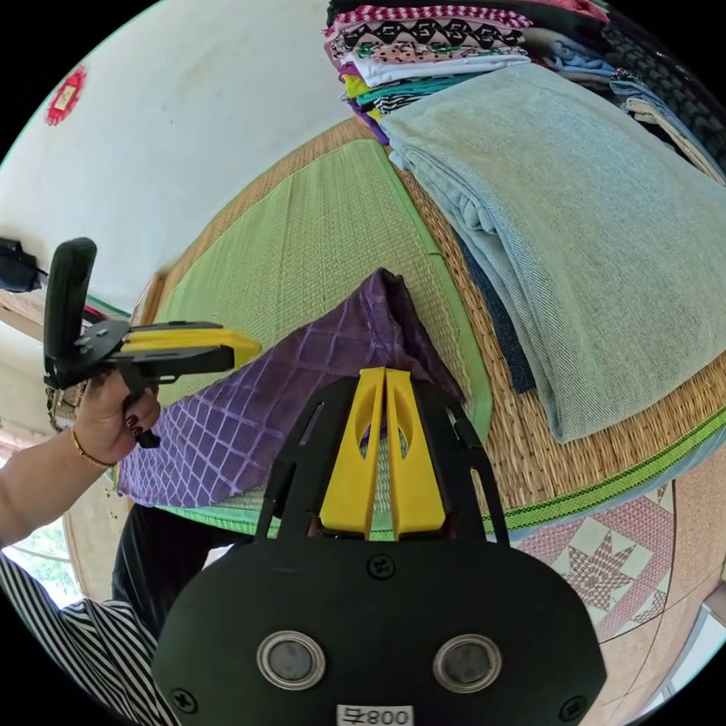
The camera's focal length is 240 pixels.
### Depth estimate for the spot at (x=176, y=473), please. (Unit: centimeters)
43.5 cm from the camera.

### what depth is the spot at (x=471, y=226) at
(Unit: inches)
Around 8.2 in.

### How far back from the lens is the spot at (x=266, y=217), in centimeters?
67.7 cm, roughly.

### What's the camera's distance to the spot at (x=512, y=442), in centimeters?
19.3 cm or so.

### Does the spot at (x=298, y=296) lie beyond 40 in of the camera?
No.

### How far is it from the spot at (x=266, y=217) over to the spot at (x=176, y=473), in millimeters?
Roughly 767 mm.

